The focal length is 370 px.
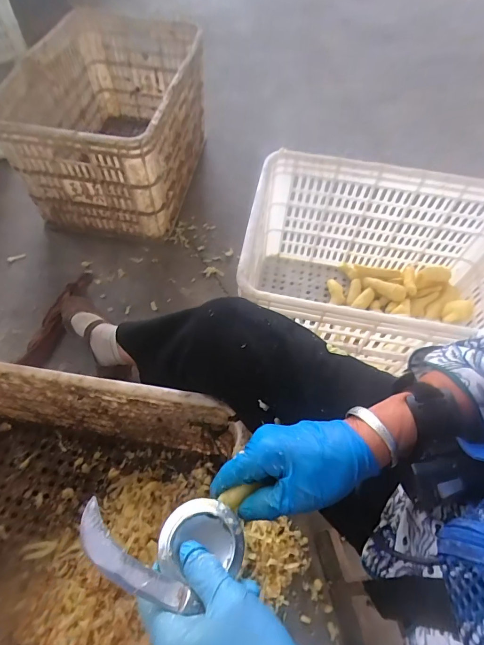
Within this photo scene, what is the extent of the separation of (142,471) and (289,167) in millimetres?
644

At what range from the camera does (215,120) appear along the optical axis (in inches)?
49.82

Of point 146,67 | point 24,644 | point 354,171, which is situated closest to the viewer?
point 24,644

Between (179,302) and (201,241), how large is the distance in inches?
7.67

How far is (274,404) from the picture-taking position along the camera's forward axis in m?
0.398

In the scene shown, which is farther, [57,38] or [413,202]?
[57,38]

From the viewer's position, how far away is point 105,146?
736 mm

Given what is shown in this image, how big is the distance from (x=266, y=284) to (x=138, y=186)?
362 millimetres

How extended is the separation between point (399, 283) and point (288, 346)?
1.877 feet

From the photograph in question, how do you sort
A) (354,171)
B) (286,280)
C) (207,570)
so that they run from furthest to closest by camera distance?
(286,280), (354,171), (207,570)

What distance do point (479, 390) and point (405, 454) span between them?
7.8cm

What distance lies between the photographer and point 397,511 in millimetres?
347

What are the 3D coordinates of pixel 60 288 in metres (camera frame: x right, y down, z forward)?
(-0.428, -0.079, 0.871)

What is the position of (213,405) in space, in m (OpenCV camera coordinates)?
(-0.036, 0.104, 0.453)

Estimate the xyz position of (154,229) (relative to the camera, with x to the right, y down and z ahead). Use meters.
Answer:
(-0.216, -0.227, 0.912)

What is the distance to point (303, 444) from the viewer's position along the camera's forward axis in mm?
286

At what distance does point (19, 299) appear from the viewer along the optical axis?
0.850 m

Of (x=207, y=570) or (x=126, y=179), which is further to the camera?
(x=126, y=179)

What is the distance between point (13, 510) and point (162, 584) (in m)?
0.535

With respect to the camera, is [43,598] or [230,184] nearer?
[43,598]

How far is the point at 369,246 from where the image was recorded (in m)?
0.875

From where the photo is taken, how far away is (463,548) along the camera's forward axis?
22.3 cm

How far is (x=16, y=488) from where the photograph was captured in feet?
2.098
